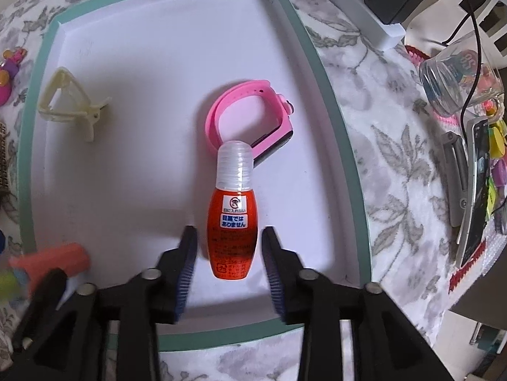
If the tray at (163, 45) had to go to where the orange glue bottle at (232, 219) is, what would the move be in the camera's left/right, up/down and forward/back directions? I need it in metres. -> 0.056 m right, 0.130 m down, 0.051 m back
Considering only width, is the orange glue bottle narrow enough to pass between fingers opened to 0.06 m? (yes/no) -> Yes
